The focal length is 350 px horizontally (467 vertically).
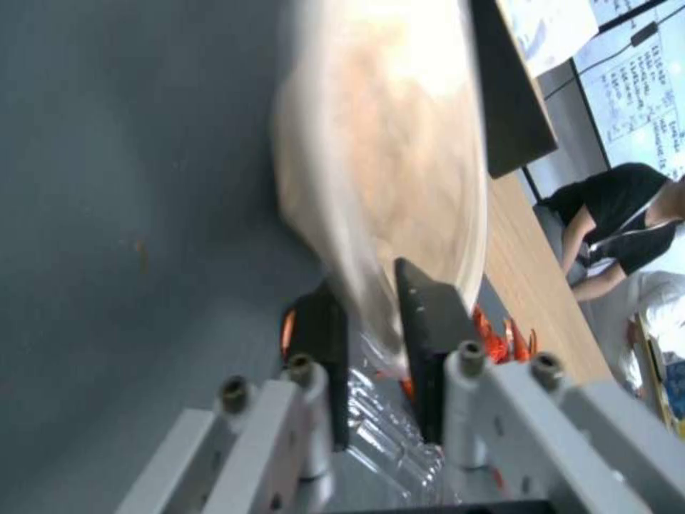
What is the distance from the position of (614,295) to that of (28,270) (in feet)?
7.51

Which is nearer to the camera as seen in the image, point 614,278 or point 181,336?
point 181,336

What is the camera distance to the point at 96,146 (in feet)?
0.42

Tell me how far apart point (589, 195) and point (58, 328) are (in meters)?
2.05

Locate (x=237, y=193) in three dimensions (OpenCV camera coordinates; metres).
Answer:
(-0.049, -0.023, 0.166)

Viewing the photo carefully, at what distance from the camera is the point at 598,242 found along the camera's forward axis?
167.9 cm

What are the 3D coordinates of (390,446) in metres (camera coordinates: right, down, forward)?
(0.027, 0.076, 0.186)

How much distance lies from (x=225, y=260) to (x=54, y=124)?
0.07 meters

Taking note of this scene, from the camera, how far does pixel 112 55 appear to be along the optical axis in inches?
5.49

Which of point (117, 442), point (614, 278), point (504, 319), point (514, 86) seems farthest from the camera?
point (614, 278)

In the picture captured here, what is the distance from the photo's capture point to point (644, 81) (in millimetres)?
1948

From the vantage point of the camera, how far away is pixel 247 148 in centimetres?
17.6

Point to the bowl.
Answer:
(385,164)

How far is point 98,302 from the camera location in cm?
11.7

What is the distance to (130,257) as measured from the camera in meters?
0.13

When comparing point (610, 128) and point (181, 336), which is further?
point (610, 128)

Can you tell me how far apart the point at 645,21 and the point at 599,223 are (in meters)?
0.91

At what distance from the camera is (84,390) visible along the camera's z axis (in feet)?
0.36
